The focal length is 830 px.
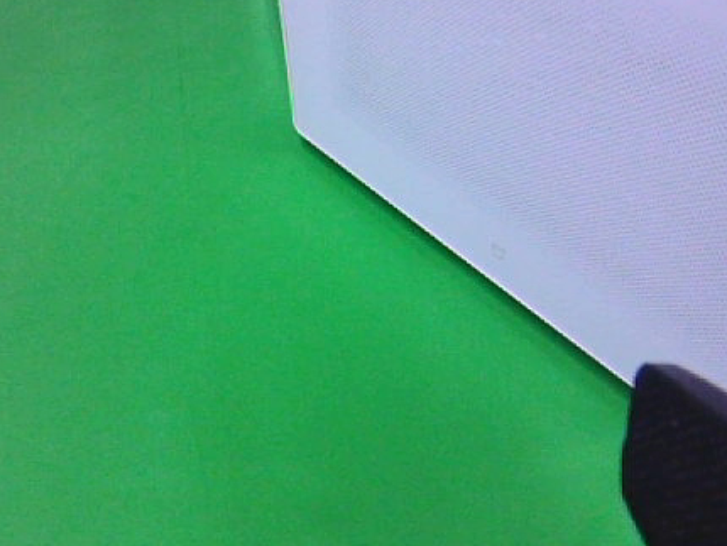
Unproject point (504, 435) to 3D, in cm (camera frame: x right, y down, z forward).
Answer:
(6.7, 7.7, 41.6)

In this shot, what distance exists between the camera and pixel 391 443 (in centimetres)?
41.4

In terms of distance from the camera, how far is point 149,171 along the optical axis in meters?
0.543

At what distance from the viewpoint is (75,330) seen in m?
0.463

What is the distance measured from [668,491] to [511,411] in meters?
0.312

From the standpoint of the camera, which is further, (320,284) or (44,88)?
(44,88)

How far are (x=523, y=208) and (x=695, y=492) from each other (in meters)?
0.308

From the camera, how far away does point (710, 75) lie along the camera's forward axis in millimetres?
292

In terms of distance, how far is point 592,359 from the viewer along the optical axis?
0.441m

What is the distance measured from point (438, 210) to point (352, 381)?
0.354 feet

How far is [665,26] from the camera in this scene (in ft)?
0.966

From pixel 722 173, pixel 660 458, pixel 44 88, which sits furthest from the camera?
pixel 44 88

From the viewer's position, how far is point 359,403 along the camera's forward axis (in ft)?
1.406

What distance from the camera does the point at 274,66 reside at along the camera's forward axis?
61.0cm

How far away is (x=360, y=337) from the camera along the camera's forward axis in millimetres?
454

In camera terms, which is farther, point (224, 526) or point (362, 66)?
point (362, 66)

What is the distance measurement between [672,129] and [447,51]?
11.4 centimetres

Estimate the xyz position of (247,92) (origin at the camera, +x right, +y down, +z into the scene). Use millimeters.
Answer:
(-84, -131, 592)

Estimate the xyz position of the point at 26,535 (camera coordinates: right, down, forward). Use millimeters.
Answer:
(-157, 122, 390)

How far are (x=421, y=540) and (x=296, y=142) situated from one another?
0.276m

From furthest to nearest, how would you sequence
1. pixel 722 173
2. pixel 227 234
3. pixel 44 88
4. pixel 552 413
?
pixel 44 88, pixel 227 234, pixel 552 413, pixel 722 173

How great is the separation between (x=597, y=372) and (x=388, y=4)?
211 mm
